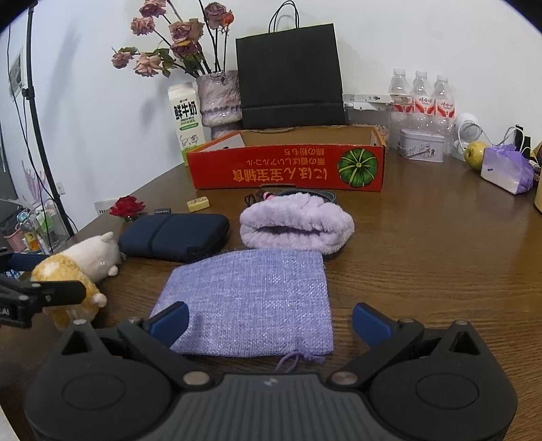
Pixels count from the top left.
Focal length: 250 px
1. Point [392, 239] to point [97, 282], how far, in cm?
~32.5 centimetres
2. Depth reading at point [232, 126], in cm?
Roughly 60.1 centimetres from the viewpoint.
3. what's the real distance point [232, 126] to point [182, 222]
(Unit: cm)
The distance is about 44.4 centimetres.
